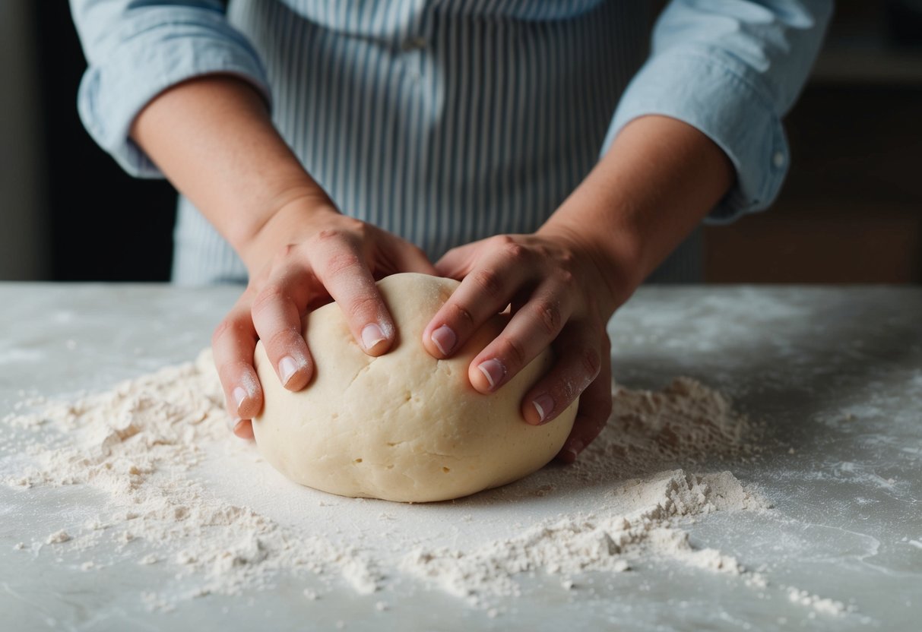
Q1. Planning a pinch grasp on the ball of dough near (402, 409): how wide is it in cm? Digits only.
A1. 22

